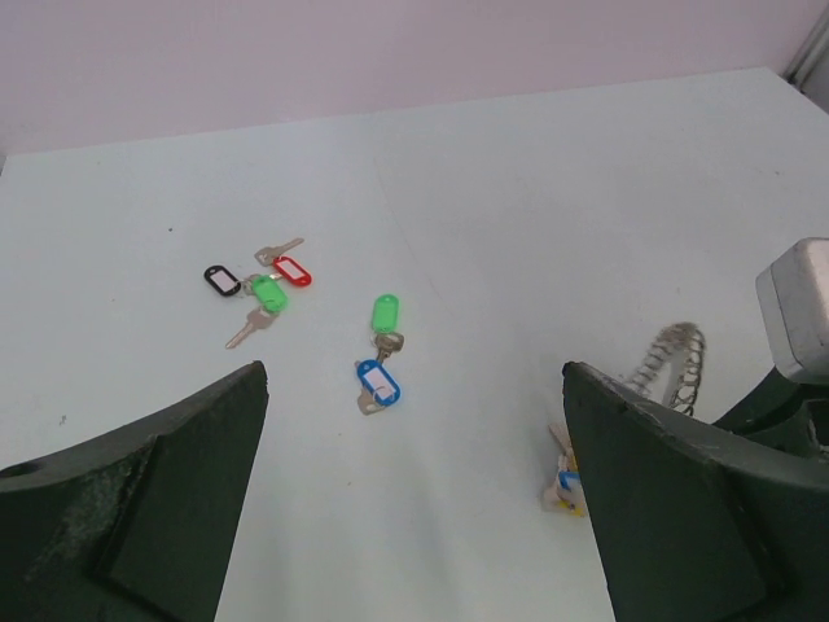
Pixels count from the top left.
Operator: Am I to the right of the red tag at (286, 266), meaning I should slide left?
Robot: Yes.
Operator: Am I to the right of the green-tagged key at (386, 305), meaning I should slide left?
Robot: Yes.
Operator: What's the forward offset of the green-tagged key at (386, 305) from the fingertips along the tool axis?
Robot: 237 millimeters.
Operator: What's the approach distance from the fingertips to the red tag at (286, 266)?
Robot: 282 millimeters.
